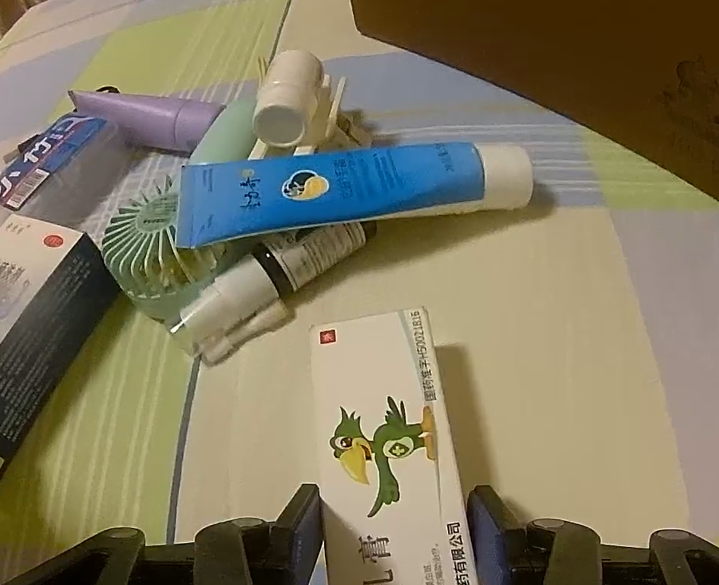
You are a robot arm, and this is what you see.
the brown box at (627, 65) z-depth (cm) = 22
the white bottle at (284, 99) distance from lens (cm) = 23
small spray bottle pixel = (239, 308)
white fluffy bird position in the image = Not in the image.
